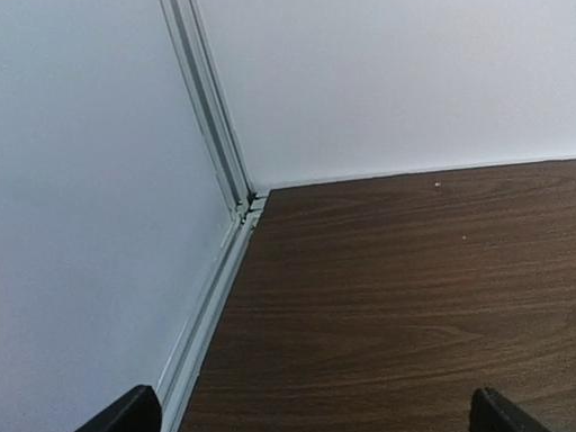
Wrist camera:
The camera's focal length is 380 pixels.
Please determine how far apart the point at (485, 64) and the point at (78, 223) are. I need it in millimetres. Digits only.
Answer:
429
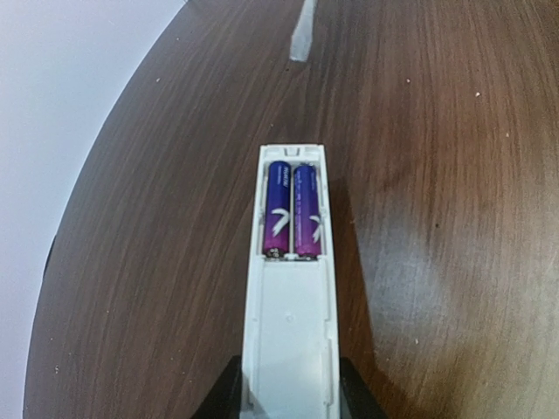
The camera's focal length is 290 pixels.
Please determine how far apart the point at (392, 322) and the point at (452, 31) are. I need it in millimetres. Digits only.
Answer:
183
